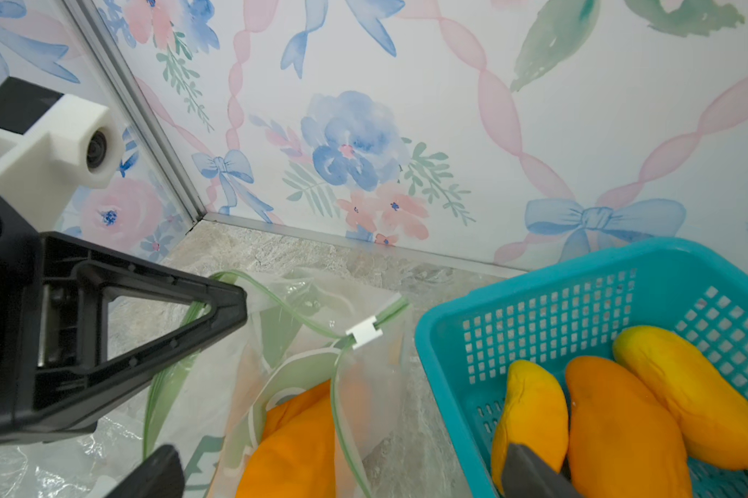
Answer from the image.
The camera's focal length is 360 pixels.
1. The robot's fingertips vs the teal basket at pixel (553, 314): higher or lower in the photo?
In the photo, the robot's fingertips appear lower than the teal basket at pixel (553, 314).
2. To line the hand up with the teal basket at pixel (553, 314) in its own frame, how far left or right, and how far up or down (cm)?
Aligning the claw with the teal basket at pixel (553, 314) in the gripper's own frame takes 19.6 cm to the right and 11.7 cm down.
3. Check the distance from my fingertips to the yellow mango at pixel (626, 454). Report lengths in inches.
The yellow mango at pixel (626, 454) is located 11.2 in from the end effector's fingertips.
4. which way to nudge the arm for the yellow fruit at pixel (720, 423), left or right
Measured against the claw, the yellow fruit at pixel (720, 423) lies right.
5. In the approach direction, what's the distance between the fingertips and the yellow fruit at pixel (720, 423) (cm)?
Ignoring sideways offset, the yellow fruit at pixel (720, 423) is ahead of the fingertips along the tool axis by 13.4 cm.
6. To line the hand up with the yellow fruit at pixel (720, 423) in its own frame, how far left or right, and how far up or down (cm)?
The sideways and vertical offset from the gripper's axis to the yellow fruit at pixel (720, 423) is 28.1 cm to the right and 14.2 cm down.
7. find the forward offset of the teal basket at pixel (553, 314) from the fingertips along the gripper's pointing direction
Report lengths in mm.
To be level with the teal basket at pixel (553, 314), the gripper must still advance 230 mm.
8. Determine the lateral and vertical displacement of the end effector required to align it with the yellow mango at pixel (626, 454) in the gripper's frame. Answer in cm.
To center the yellow mango at pixel (626, 454) on the tool axis, the gripper moves 20.5 cm to the right and 15.7 cm down.
